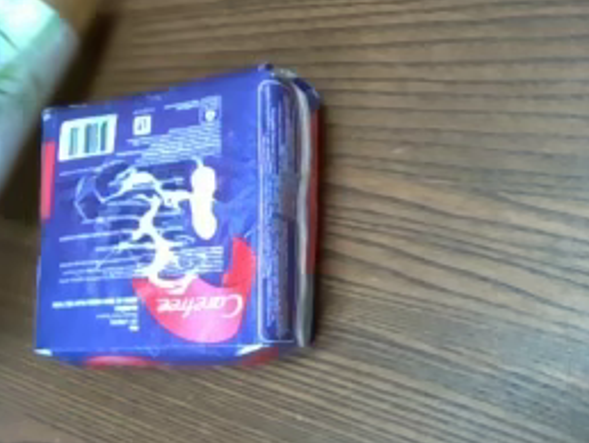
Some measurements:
If an object sitting exactly at the photo's centre swapped places with the box @ (176, 266), which way would the box @ (176, 266) move, right or left?
=> right
If a printed copy of the photo were rotated by 180 degrees twice, where would the box @ (176, 266) be, left or right?
=> left
